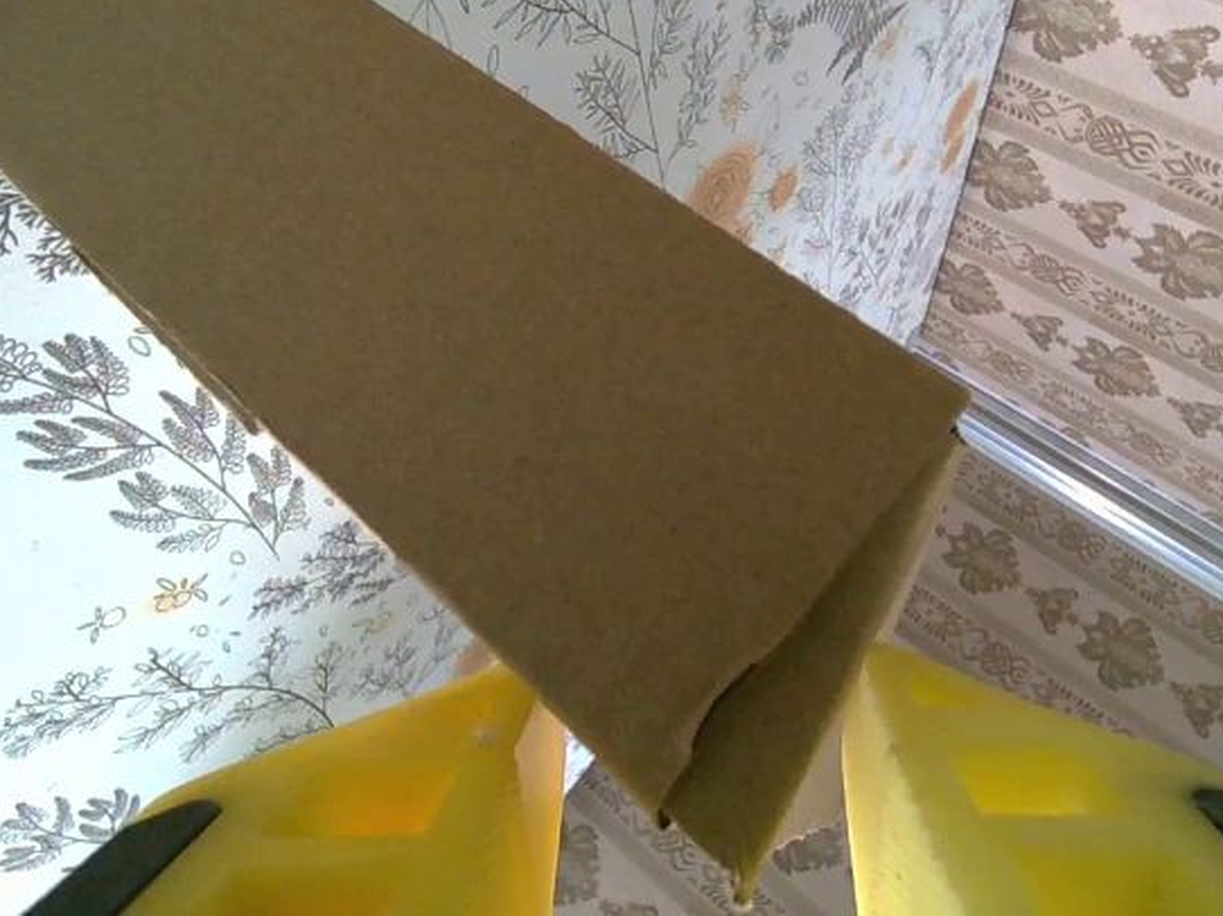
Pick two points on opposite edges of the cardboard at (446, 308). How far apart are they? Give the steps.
Real size ≈ 4.1 cm
Endpoints: (305, 464), (592, 149)
Apparent size = sqrt((592 - 305)^2 + (464 - 149)^2) = 426 px
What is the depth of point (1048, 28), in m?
0.517
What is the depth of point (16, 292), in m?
0.146
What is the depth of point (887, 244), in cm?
56.6
